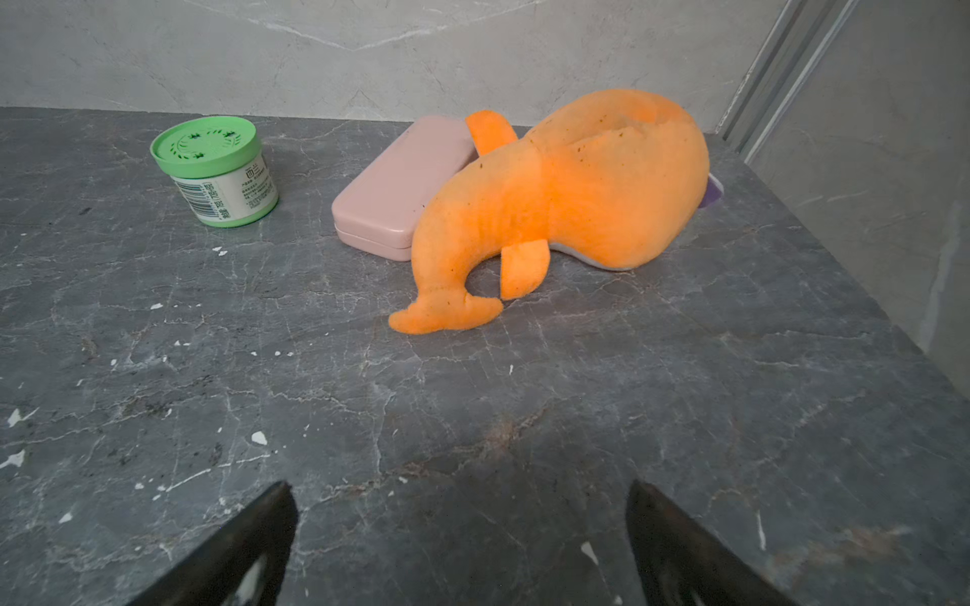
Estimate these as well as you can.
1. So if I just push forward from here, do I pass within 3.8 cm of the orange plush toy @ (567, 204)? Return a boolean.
False
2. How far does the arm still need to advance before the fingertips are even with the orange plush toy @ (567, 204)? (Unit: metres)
0.134 m.
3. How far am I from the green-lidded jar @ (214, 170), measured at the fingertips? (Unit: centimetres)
25.1 cm.
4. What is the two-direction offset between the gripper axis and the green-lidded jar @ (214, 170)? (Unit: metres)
0.170 m to the left and 0.061 m up.
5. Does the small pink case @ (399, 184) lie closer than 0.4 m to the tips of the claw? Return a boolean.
True
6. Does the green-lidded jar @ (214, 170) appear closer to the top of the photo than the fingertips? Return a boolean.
True.
